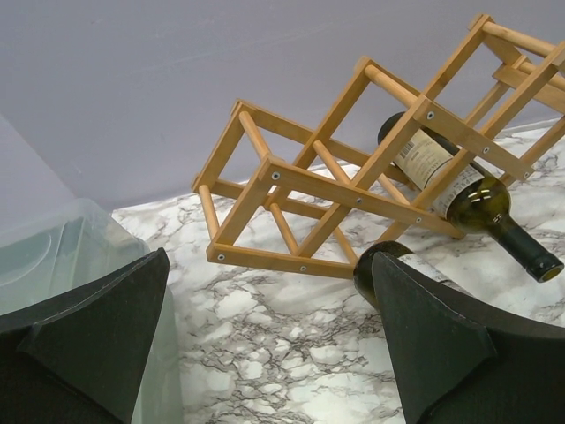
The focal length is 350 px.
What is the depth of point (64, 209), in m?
0.372
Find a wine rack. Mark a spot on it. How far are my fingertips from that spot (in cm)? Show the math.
Where the fingertips would meet: at (269, 260), depth ~ 14.9 cm
Wine rack: at (538, 83), depth ~ 33.8 cm
Forward = object depth - fingertip depth = 33.8 - 14.9 = 18.9 cm
Right of the fingertips ~ 25.8 cm
Down from the fingertips ~ -15.0 cm
Total distance = sqrt(forward**2 + right**2 + down**2) = sqrt(18.9**2 + 25.8**2 + (-15.0)**2) = 35.3 cm
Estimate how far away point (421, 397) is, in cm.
9.8
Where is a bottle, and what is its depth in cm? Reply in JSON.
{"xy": [473, 202], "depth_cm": 39.5}
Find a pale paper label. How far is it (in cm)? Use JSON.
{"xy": [422, 159], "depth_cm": 45.2}
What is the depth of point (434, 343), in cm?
9.0
